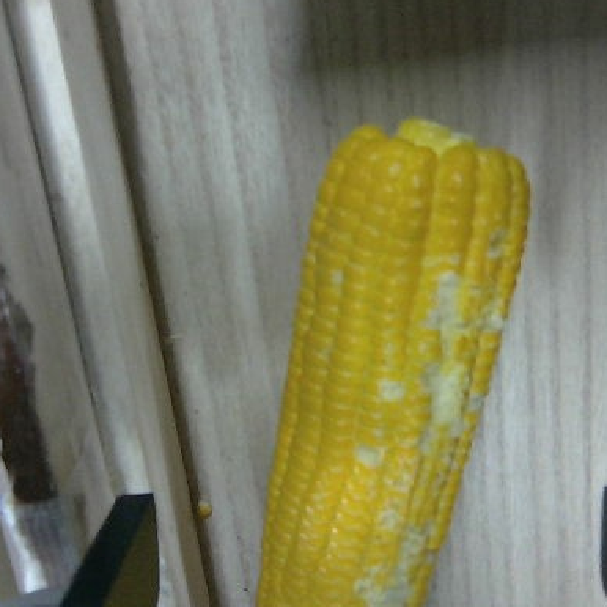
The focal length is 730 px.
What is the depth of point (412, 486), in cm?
16.5
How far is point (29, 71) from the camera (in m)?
0.15
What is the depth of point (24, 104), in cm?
14.7
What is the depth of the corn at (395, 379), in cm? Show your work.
Real size ≈ 4.4 cm
Opposite edges: (290, 359), (481, 397)
Apparent size = sqrt((481 - 290)^2 + (397 - 359)^2) = 195 px
Distance = focal length * real size / apparent size = 730 * 4.4 / 195 = 16.5 cm
